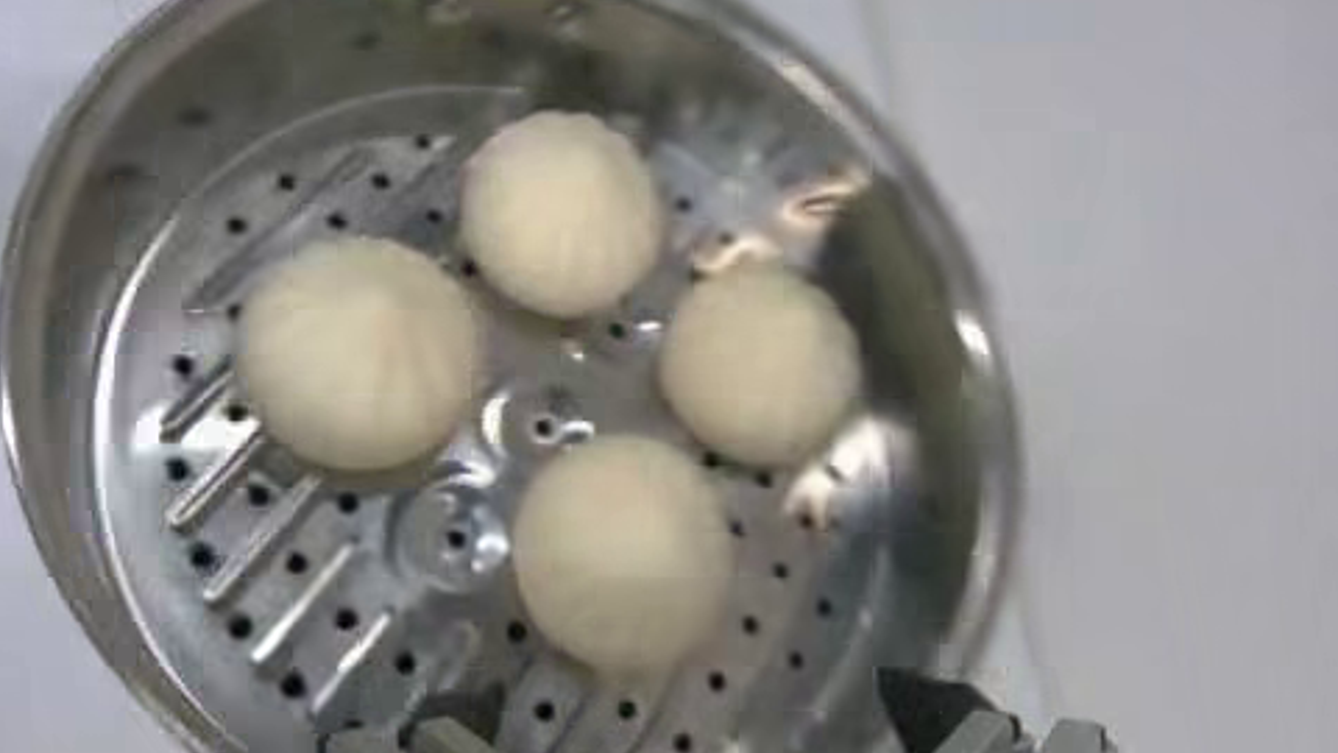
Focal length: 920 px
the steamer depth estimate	284 mm
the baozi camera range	267 mm
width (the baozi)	68 mm
